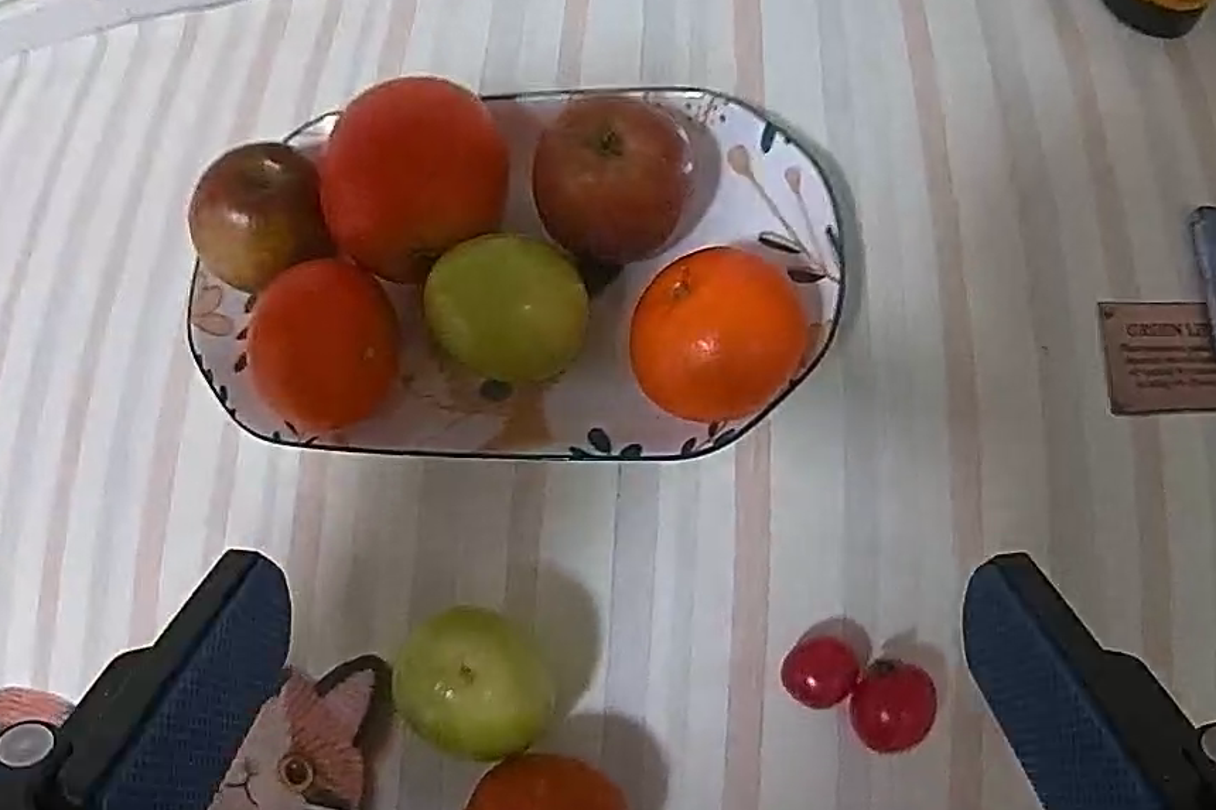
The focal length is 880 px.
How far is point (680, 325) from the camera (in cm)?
28.6
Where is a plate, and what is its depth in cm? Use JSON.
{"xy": [767, 195], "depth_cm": 34.7}
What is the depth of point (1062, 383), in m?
0.317
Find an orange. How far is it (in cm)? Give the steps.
Location: (718, 330)
Edge pixels: (651, 401), (781, 271)
Apparent size = sqrt((781 - 651)^2 + (401 - 271)^2) = 184 px
Physical size ≈ 6.1 cm
Distance from the camera = focal length * physical size / apparent size = 880 * 6.1 / 184 = 29.2 cm
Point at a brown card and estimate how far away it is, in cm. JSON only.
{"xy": [1167, 368], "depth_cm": 31.2}
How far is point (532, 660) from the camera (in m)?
0.267
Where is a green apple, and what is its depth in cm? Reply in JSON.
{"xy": [468, 675], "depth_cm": 25.3}
